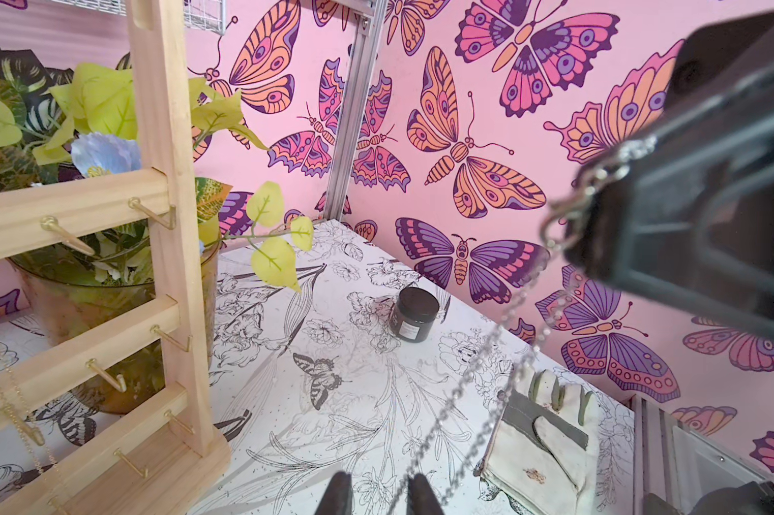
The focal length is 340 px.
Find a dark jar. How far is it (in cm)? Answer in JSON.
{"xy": [416, 307], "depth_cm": 55.3}
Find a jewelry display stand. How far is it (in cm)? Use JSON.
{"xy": [121, 489], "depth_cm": 29.8}
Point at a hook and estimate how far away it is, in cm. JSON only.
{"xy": [50, 222], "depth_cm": 15.7}
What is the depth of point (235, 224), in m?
0.664
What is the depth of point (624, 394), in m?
0.645
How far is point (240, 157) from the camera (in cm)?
60.3
